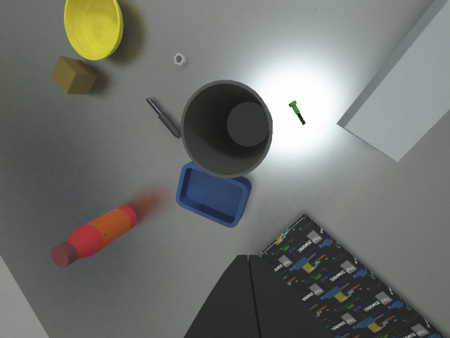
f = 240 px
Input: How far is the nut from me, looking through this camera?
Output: approximately 30.7 cm
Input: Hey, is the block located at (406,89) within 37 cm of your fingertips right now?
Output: yes
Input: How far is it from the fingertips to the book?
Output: approximately 26.7 cm
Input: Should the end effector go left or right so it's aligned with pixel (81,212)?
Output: left
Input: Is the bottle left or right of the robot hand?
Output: left
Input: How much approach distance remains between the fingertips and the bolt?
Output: approximately 19.6 cm
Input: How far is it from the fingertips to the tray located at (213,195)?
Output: approximately 23.9 cm
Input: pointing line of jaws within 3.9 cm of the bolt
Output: no
